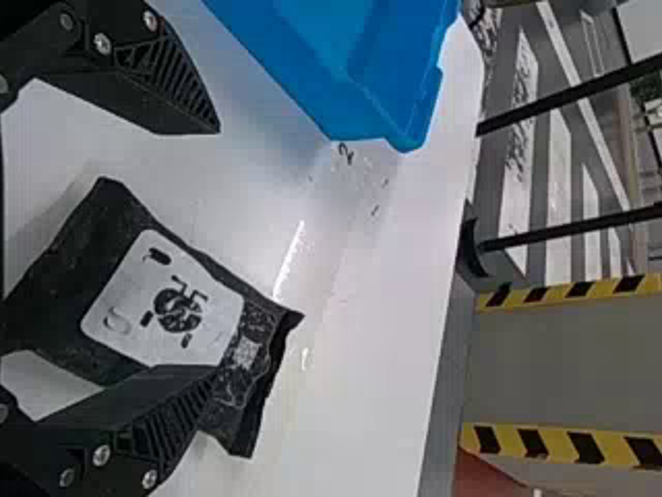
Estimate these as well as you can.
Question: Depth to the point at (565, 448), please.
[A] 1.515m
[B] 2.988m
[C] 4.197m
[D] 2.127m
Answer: A

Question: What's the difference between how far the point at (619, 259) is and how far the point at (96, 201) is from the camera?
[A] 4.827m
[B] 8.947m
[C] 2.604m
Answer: A

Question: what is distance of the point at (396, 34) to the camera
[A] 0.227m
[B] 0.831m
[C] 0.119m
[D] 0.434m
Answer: D

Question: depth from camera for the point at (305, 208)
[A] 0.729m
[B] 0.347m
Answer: B

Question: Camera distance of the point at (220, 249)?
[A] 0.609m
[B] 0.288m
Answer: B

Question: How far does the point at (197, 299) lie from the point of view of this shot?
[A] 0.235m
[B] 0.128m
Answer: A

